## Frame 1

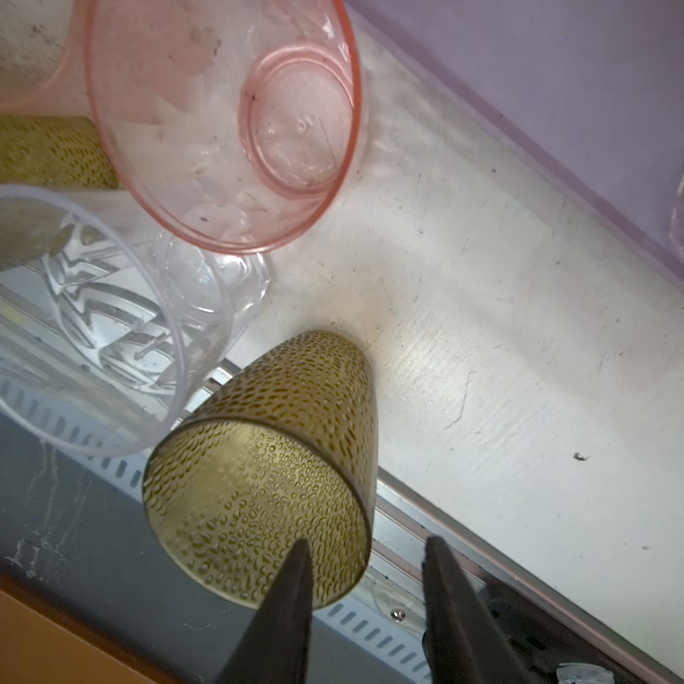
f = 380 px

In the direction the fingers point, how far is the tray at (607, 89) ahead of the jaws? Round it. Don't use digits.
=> Eleven centimetres
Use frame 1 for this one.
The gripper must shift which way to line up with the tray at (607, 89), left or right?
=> Right
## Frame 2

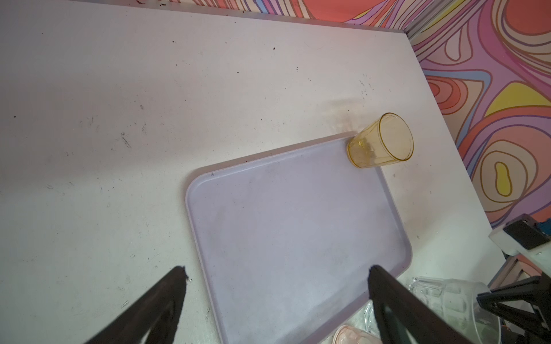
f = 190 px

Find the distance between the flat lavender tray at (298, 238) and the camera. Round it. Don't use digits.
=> Thirty-one centimetres
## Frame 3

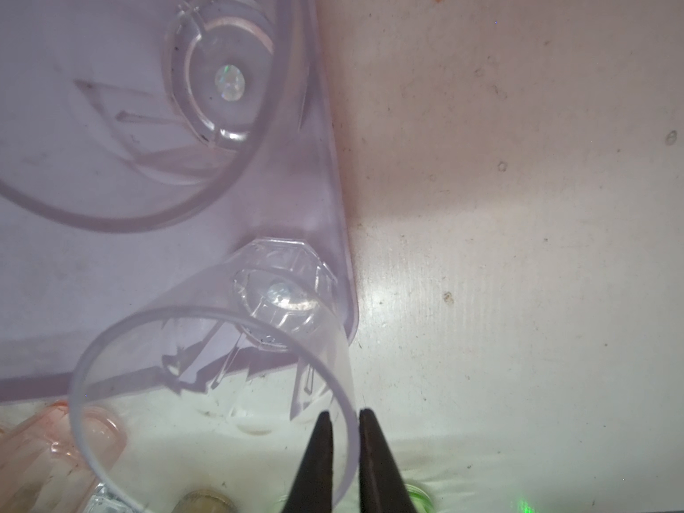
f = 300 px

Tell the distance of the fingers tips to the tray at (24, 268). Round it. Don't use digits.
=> Twenty centimetres
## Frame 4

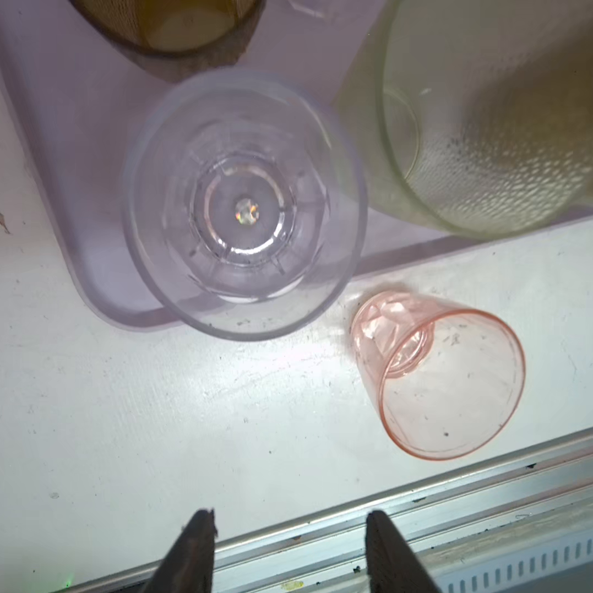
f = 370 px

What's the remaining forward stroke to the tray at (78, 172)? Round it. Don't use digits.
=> Fifteen centimetres
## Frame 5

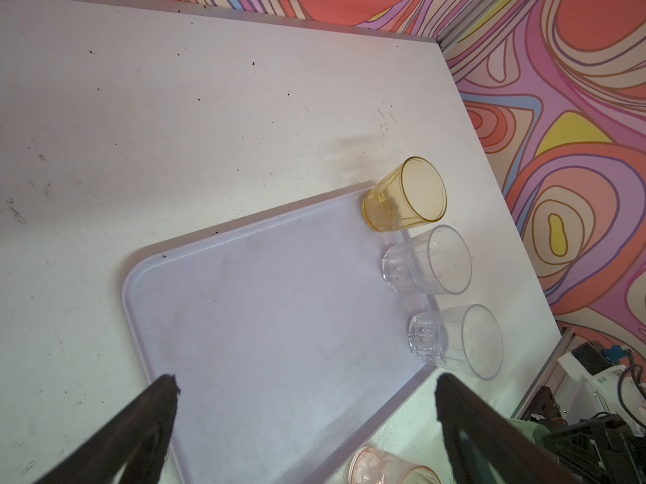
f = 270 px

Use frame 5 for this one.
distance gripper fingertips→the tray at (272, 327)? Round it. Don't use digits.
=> Twenty-two centimetres
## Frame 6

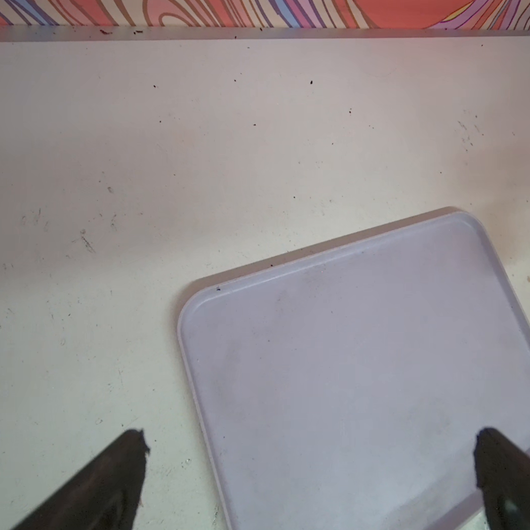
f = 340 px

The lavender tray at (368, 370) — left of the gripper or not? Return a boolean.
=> False
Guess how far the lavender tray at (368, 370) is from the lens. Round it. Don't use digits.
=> Thirty-four centimetres
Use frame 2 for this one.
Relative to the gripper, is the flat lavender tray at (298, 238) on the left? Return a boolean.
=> False
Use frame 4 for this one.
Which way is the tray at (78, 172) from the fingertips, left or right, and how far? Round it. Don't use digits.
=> Left by eleven centimetres
